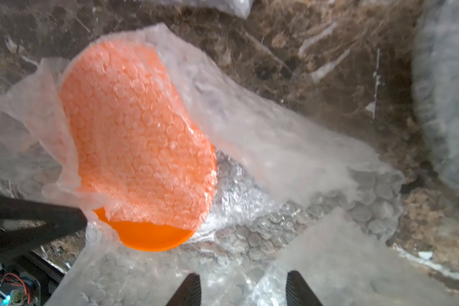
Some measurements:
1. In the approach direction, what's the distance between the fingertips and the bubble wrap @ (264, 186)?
5.9 centimetres
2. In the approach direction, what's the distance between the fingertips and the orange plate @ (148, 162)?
7.2 centimetres
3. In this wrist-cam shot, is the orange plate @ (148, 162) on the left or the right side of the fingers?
left
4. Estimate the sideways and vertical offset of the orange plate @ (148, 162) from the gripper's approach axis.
left: 7.3 centimetres and up: 2.8 centimetres
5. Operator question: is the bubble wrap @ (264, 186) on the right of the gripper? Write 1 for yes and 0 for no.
1
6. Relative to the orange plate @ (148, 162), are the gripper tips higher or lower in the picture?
lower
